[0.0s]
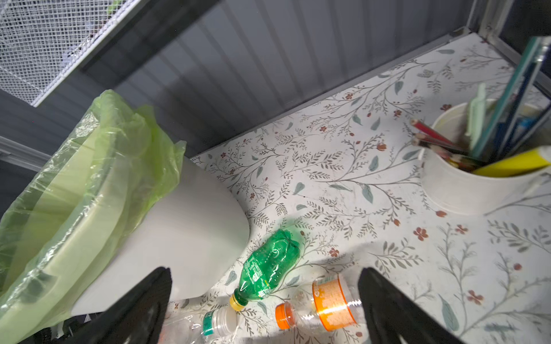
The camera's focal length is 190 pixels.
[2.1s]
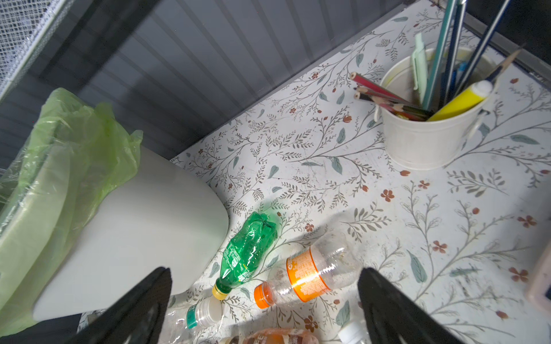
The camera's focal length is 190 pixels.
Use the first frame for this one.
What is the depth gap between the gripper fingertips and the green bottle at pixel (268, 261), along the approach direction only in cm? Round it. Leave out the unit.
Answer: 17
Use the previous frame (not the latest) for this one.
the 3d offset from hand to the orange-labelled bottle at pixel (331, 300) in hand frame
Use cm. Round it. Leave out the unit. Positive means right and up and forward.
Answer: 9, -17, 9
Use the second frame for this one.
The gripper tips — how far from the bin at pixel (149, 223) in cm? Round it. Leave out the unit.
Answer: 23
